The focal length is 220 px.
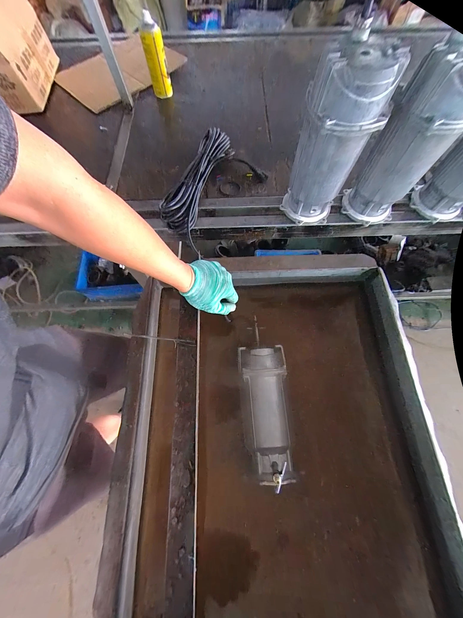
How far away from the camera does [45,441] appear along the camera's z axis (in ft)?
1.108

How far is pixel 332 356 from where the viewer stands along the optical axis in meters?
0.551

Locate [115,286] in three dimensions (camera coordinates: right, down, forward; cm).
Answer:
(-69.0, -13.4, 129.8)

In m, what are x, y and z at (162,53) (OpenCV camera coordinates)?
(-0.226, -0.832, 0.708)

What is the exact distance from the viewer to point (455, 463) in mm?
1129

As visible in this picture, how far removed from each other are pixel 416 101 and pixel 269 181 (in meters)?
0.350

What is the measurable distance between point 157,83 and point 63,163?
0.928 metres

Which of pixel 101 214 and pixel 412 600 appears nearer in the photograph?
pixel 101 214

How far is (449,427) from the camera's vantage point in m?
1.169

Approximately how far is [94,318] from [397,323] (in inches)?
58.04

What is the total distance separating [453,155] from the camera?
0.501 metres

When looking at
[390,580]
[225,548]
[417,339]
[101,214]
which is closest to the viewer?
[101,214]

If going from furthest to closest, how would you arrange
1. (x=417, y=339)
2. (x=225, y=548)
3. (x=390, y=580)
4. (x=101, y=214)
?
(x=417, y=339), (x=225, y=548), (x=390, y=580), (x=101, y=214)

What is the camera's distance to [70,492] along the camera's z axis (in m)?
0.450

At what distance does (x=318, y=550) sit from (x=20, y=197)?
751 millimetres

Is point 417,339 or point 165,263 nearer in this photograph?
point 165,263

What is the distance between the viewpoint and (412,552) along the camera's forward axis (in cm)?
39.9

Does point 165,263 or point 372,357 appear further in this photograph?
point 372,357

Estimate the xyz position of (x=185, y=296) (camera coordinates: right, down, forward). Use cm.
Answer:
(-9.1, -2.5, 43.4)

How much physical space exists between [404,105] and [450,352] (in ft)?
4.682

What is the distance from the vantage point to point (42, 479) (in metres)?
0.357

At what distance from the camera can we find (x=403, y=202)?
619 mm

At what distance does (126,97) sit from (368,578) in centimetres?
149.5
